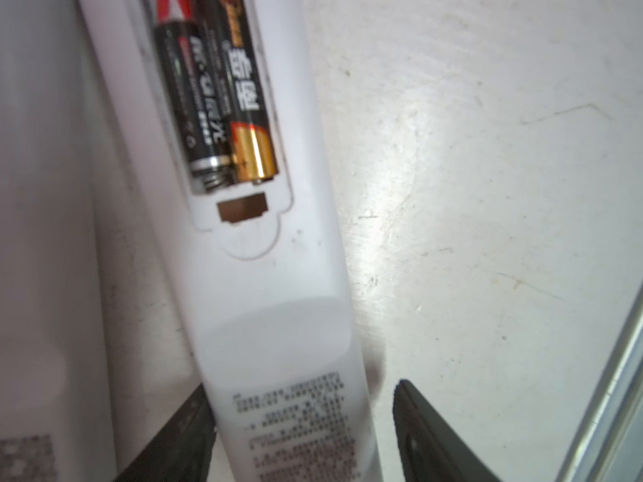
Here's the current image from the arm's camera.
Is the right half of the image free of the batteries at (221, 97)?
yes

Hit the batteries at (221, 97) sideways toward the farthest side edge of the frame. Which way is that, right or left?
right

